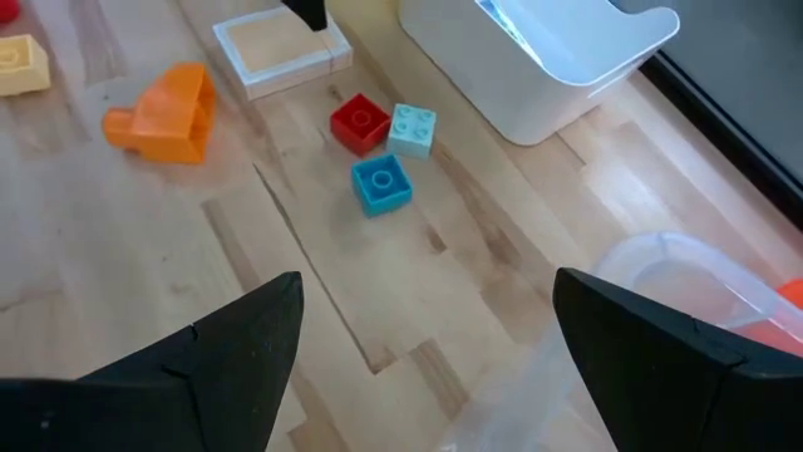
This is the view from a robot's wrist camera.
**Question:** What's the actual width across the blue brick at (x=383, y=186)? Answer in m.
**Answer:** 0.037 m

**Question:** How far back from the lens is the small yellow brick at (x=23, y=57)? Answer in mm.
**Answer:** 281 mm

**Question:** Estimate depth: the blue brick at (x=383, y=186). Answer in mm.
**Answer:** 272 mm

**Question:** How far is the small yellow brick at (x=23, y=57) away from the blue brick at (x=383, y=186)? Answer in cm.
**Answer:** 26.7 cm

